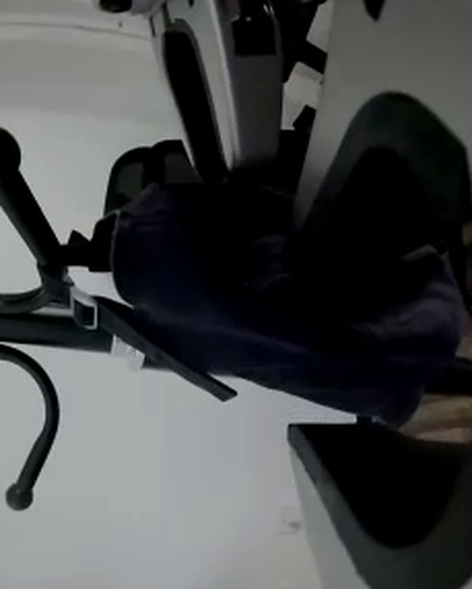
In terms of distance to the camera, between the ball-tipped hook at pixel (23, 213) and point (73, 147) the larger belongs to point (73, 147).
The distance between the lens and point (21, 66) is 123.5 cm.
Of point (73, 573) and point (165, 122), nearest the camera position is point (73, 573).
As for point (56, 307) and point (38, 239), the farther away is point (56, 307).
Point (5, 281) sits 73.8 cm from the camera.
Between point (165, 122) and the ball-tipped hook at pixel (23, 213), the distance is 153.4 cm.
